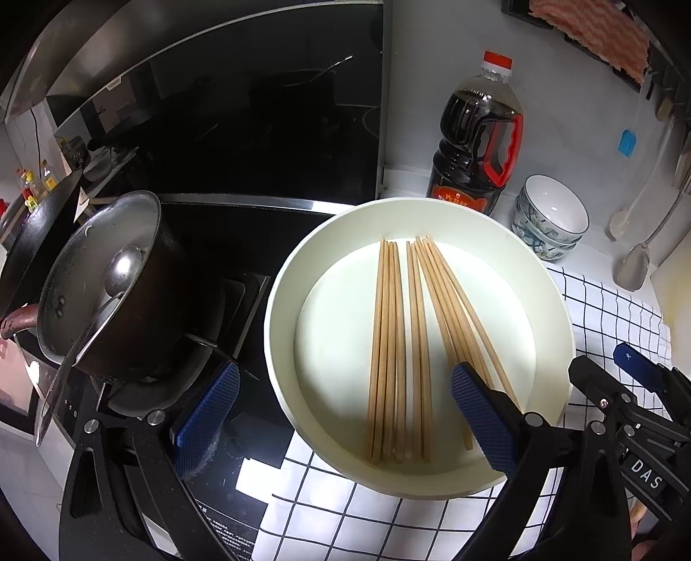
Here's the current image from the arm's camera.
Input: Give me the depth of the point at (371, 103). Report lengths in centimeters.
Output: 24.1 cm
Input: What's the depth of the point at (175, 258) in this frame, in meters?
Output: 0.200 m
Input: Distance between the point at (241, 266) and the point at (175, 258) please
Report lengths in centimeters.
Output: 13.3 cm
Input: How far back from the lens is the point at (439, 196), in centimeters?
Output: 30.8 cm
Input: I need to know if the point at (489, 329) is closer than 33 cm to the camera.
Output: Yes
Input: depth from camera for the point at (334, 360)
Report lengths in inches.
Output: 9.5 in
